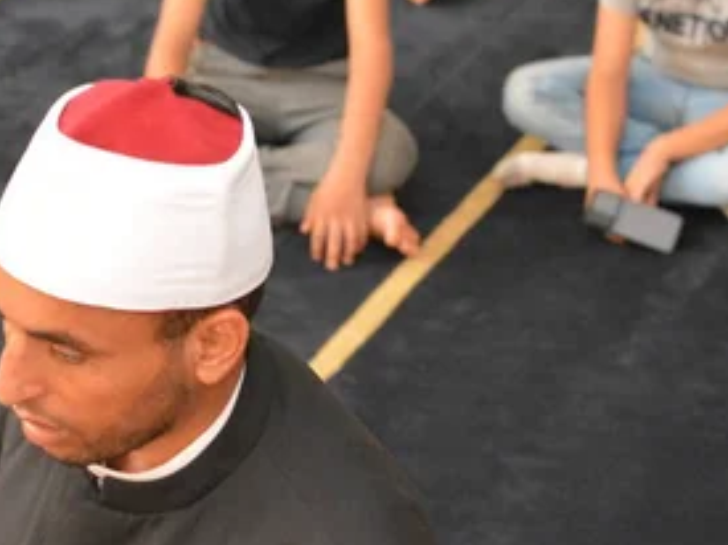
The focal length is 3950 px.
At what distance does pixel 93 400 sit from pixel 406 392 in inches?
159

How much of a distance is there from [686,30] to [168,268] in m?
5.05

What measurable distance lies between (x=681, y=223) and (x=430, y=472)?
1.33m

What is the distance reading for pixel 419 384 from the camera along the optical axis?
25.7 ft

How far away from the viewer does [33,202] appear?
12.5ft

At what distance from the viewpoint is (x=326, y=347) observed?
7986mm

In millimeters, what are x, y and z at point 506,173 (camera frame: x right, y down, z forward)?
(320, -222, 8835)

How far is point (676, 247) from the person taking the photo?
855 centimetres

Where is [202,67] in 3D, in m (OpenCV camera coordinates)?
(-0.37, -0.46, 8.93)

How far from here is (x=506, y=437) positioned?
7.64 meters

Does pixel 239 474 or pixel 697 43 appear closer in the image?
pixel 239 474

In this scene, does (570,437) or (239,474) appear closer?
(239,474)

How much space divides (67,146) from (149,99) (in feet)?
0.37

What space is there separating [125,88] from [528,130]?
520cm

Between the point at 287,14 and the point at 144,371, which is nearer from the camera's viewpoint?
the point at 144,371

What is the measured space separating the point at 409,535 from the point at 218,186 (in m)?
0.39

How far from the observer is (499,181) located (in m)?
8.88

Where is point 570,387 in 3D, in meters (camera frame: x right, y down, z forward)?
(0.41, 0.23, 7.85)

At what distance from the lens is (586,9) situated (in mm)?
9952

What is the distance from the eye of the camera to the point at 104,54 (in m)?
9.54

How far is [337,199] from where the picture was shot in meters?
8.35
